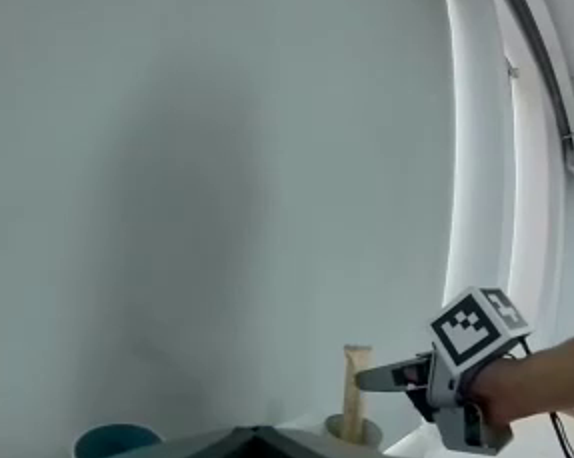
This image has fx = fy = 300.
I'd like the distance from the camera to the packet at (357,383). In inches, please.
14.2 in.
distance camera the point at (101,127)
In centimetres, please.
36.1 cm.
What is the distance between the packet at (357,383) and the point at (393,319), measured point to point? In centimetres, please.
47.5 cm.
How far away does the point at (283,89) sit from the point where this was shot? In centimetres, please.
55.5 cm.
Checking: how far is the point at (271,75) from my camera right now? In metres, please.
0.539 m.
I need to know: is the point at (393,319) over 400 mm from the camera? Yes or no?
Yes.
